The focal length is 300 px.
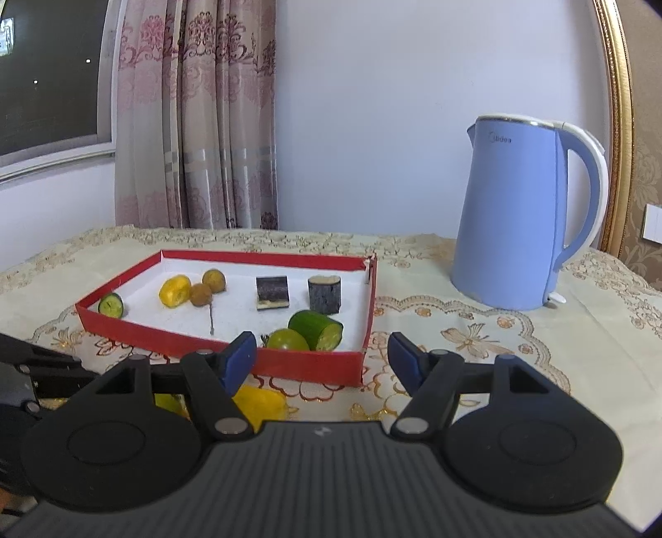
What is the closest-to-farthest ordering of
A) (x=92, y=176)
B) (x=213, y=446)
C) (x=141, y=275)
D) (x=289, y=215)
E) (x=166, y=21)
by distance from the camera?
(x=213, y=446) < (x=141, y=275) < (x=166, y=21) < (x=92, y=176) < (x=289, y=215)

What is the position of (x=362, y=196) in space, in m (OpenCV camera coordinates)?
(0.157, -0.252, 1.164)

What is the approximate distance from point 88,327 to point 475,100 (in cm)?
110.4

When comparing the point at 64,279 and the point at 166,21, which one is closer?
the point at 64,279

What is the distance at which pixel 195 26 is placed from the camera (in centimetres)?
72.5

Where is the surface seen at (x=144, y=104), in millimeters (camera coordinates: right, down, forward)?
(-547, -489, 746)

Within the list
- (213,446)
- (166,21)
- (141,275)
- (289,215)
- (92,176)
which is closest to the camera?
(213,446)

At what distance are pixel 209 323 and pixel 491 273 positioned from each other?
32.7 centimetres

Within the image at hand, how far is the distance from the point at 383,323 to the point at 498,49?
0.96 metres

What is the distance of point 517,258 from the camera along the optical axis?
309mm

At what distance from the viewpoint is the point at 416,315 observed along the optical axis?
0.32m

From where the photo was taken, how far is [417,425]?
56 millimetres

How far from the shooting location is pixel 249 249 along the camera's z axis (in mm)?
516

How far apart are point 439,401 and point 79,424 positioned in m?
0.08

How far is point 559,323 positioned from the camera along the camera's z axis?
0.923 ft

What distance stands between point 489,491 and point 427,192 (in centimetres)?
108.5

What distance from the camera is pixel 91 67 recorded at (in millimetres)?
703

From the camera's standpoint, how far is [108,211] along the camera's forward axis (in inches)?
35.94

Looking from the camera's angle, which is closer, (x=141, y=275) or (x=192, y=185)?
(x=141, y=275)

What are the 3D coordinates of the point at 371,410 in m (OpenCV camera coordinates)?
(0.036, 0.107, 0.201)

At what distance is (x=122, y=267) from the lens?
45.1 centimetres

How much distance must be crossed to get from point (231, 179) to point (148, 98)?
0.44 m
